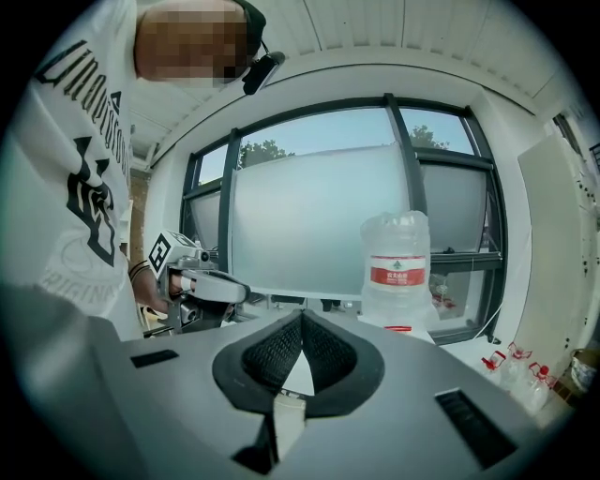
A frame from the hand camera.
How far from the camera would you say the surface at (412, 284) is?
39.5cm
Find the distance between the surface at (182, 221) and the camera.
162.6cm
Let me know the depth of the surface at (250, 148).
142.0cm
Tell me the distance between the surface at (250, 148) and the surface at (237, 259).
126.2cm
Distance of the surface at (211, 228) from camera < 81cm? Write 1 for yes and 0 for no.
0
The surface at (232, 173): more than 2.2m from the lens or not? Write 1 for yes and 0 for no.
0
